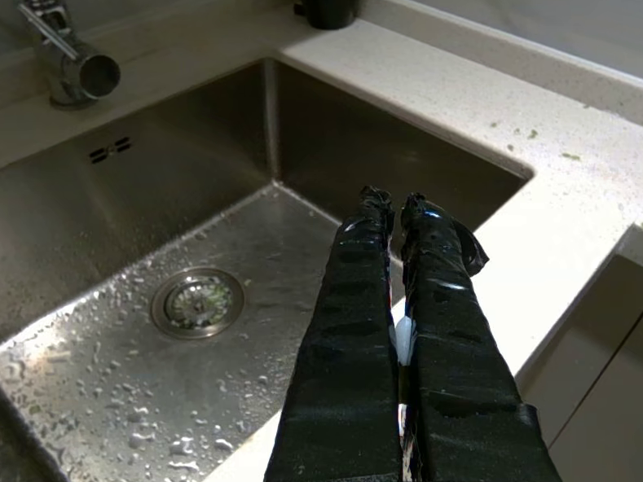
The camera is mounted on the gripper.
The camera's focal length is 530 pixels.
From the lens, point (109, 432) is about 54.7cm away.
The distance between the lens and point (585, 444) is 69.0cm.
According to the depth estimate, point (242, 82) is 71.6cm from the camera.
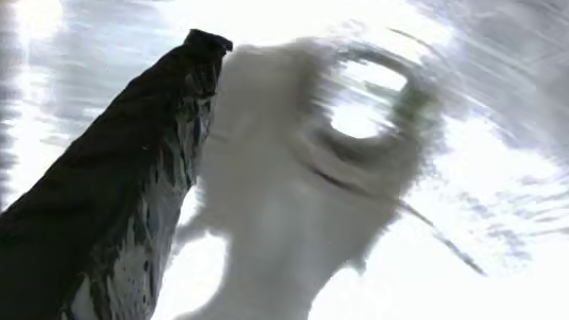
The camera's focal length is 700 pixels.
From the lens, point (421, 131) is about 47.0cm away.
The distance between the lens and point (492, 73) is 47.5cm.
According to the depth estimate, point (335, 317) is 45.3cm from the camera.
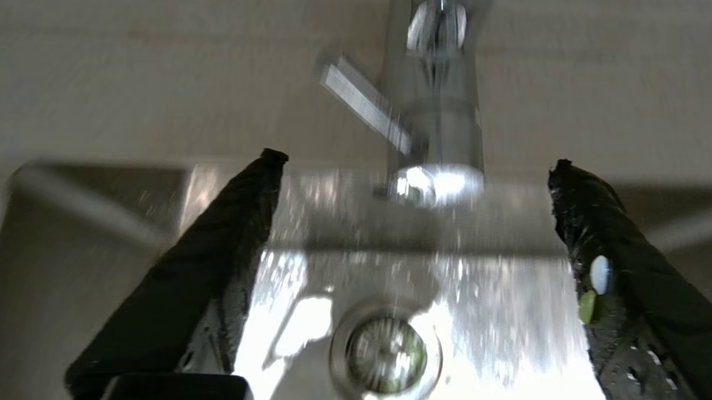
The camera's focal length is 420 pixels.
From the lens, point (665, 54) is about 26.9cm away.
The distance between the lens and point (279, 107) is 26.3cm.
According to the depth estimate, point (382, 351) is 41.8cm from the camera.
